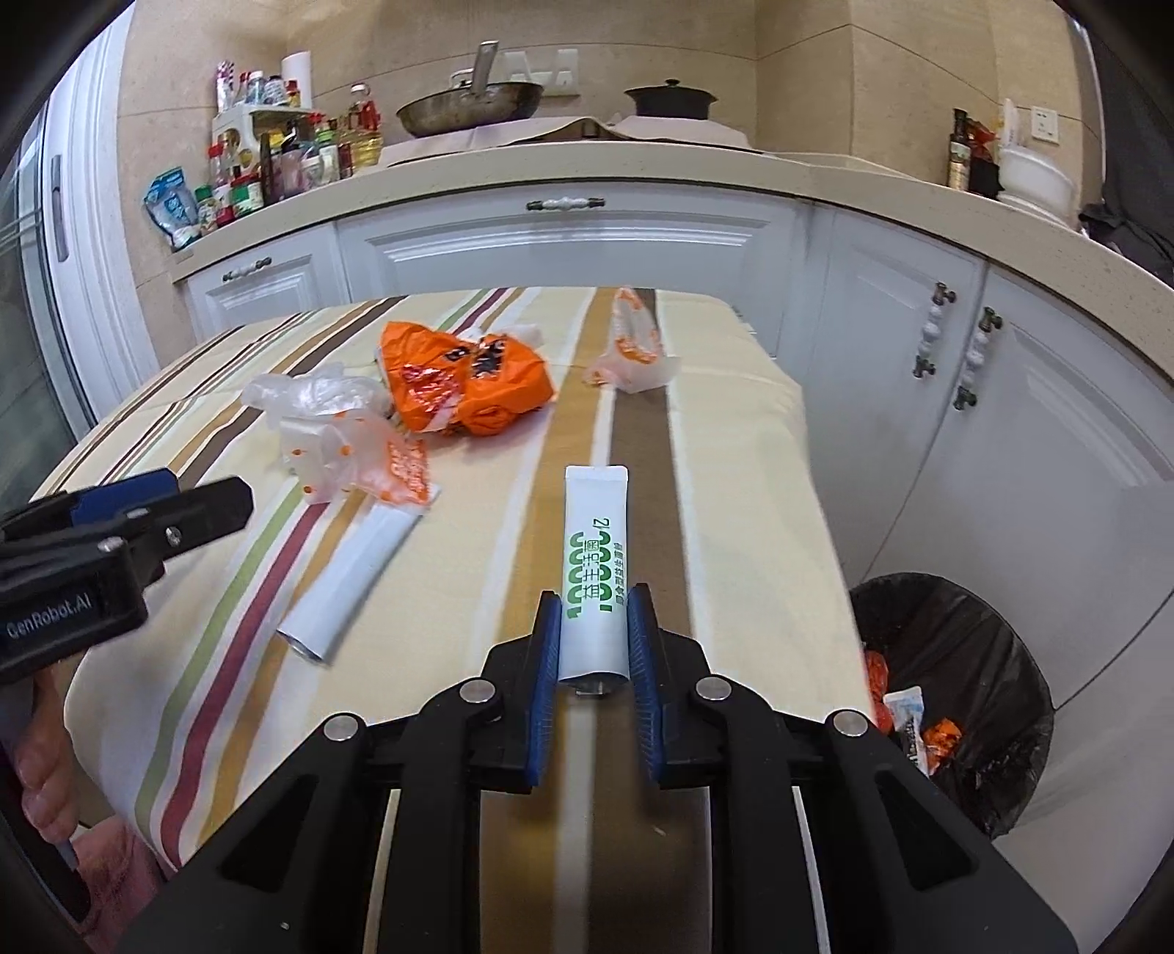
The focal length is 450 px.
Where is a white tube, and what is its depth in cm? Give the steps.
Location: (593, 557)
Endpoints: (563, 575), (626, 575)
Size in pixels = 626 - 563 = 63 px
Actual size: about 1.9 cm
Distance = focal length * actual size / size in pixels = 450 * 1.9 / 63 = 13.6 cm
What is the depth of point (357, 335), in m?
0.364
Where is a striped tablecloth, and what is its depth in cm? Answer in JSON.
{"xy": [660, 456], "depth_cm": 20.4}
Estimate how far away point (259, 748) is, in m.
0.095
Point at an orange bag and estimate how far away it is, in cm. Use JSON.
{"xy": [469, 382], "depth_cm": 19.7}
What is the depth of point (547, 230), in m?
0.613
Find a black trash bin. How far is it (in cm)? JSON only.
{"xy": [962, 660], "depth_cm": 31.4}
